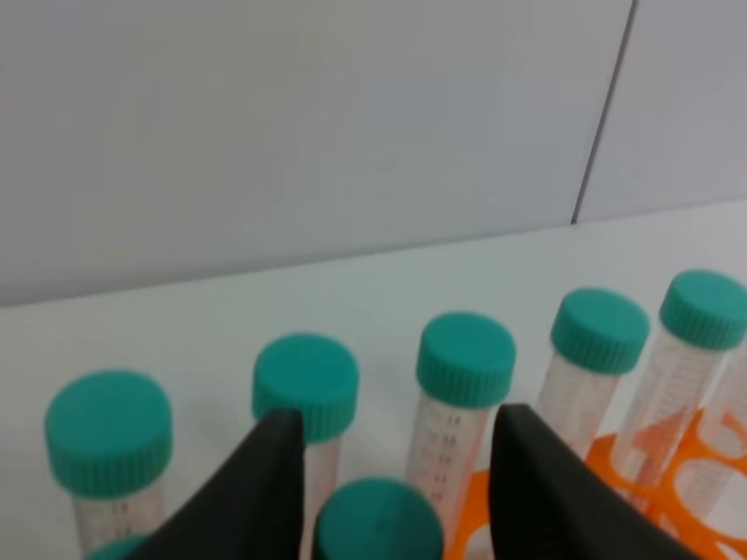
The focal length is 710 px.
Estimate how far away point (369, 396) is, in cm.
27.8
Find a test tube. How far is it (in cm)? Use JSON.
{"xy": [378, 519], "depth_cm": 9.0}
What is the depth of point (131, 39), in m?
0.278
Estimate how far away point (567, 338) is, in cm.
16.3
